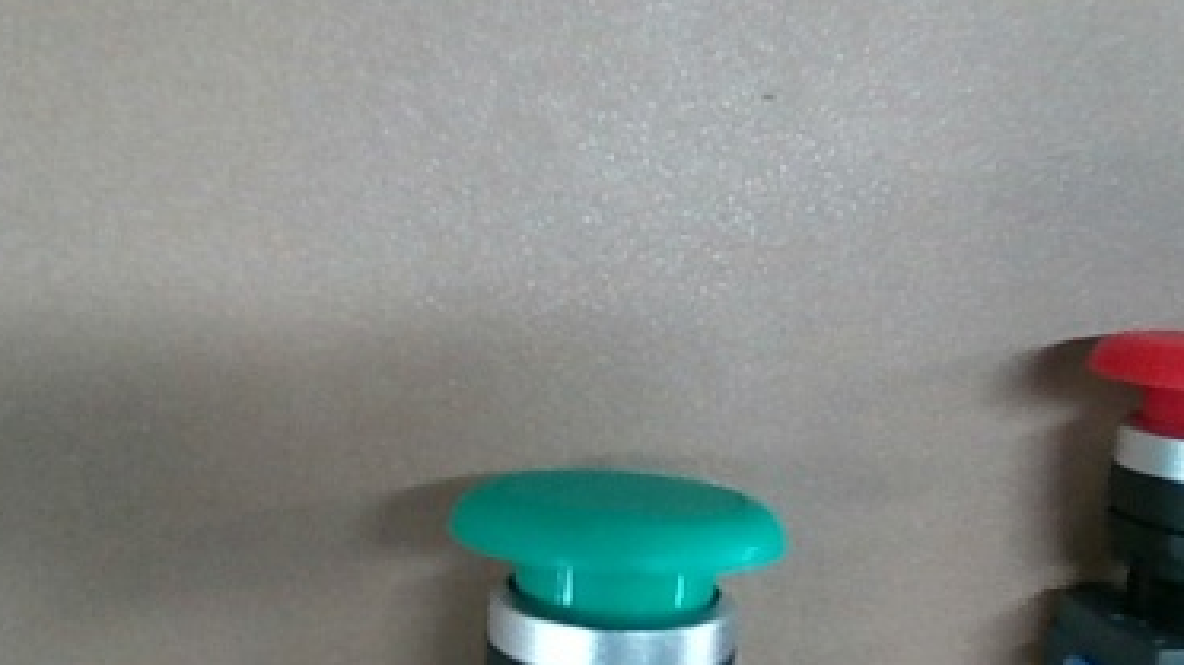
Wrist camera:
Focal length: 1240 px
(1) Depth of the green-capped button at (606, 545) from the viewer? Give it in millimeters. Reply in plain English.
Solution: The depth of the green-capped button at (606, 545) is 131 mm.
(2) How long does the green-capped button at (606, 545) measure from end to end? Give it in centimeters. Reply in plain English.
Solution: The physical length of the green-capped button at (606, 545) comes to roughly 3.5 cm.
